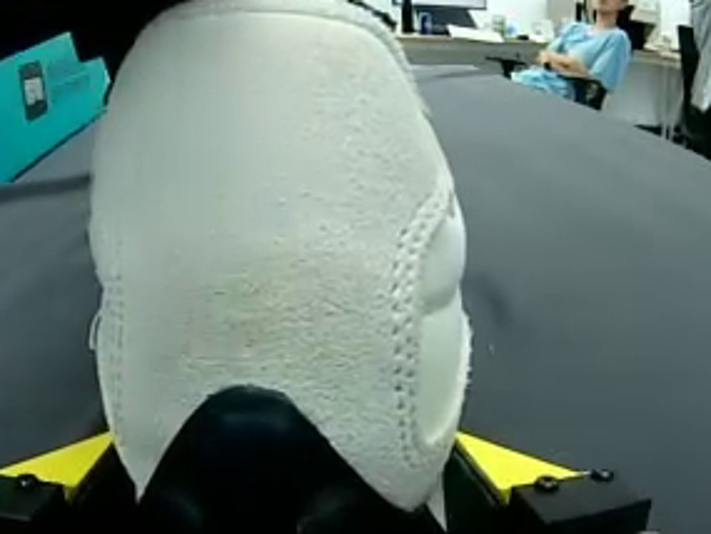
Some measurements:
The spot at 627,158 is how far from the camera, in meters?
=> Roughly 0.433 meters.
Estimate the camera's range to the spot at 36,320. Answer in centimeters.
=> Roughly 19.9 centimeters.
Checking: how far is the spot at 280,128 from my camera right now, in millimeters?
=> Roughly 72 millimeters.
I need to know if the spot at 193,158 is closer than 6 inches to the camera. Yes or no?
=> Yes.
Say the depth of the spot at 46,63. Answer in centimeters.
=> Roughly 45.0 centimeters.
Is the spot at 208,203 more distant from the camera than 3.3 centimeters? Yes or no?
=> Yes.
